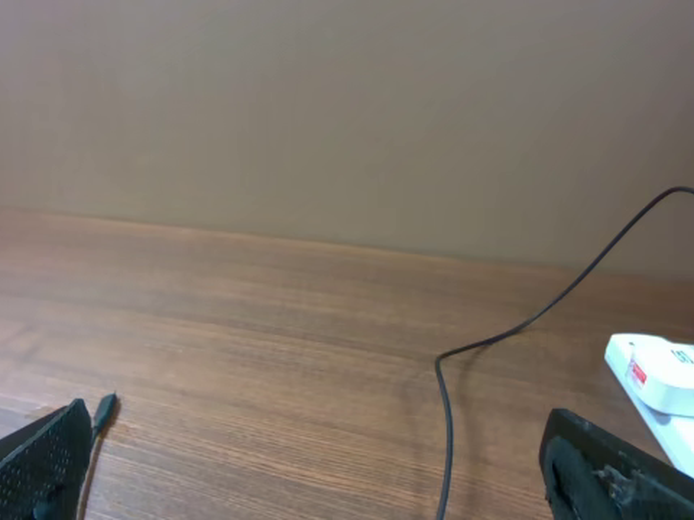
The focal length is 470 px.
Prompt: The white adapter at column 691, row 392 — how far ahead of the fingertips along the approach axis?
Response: 17.2 centimetres

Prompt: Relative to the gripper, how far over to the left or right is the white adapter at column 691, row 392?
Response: 24.6 centimetres to the right

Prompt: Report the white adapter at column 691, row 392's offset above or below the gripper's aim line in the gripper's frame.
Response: 13.6 centimetres down

